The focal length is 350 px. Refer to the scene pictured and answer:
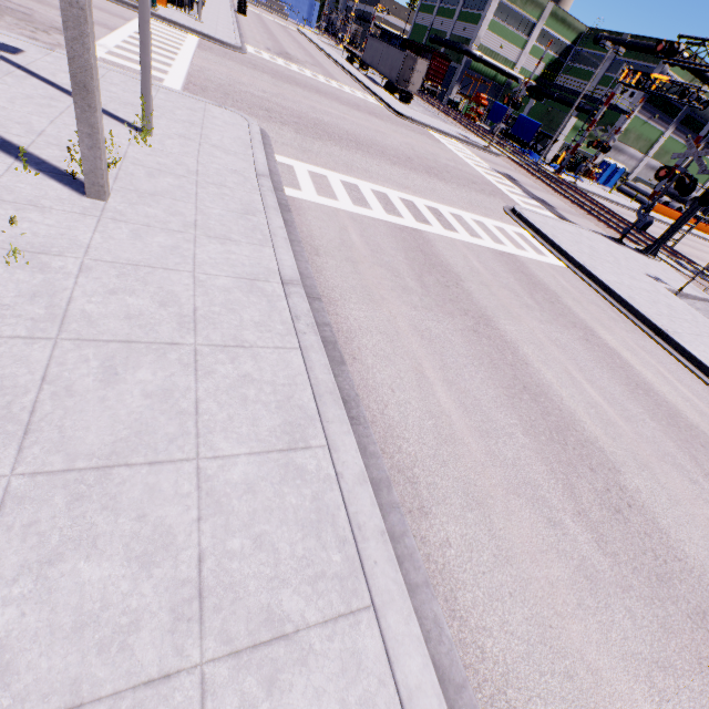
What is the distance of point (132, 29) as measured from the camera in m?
16.1

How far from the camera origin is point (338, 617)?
2.68 m

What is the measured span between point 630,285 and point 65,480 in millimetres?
16915

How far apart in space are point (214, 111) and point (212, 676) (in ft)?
42.8

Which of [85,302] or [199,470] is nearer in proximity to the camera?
[199,470]

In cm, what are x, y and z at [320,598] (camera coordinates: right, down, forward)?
(-26, 188, 272)

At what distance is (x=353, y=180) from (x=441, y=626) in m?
11.8

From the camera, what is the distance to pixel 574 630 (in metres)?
3.51

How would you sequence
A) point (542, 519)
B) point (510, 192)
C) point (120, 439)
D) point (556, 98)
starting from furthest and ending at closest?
point (556, 98)
point (510, 192)
point (542, 519)
point (120, 439)

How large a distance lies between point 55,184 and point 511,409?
7803mm

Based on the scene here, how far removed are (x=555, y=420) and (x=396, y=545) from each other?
396 cm

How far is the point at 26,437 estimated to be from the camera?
2805 mm

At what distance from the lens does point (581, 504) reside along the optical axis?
476 cm

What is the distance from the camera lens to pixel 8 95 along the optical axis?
680 centimetres

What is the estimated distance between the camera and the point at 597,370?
7832 mm

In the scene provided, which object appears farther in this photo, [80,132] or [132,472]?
[80,132]

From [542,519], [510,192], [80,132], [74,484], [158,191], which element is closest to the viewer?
[74,484]

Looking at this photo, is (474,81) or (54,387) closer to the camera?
(54,387)

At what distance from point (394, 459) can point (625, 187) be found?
66666mm

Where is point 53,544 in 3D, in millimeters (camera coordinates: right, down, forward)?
(-2042, 1290, 2406)

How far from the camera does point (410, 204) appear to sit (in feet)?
38.9

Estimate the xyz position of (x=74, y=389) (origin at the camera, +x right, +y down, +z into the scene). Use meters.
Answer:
(-2.53, 0.32, 3.21)

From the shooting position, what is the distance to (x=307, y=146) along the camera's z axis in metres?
12.5
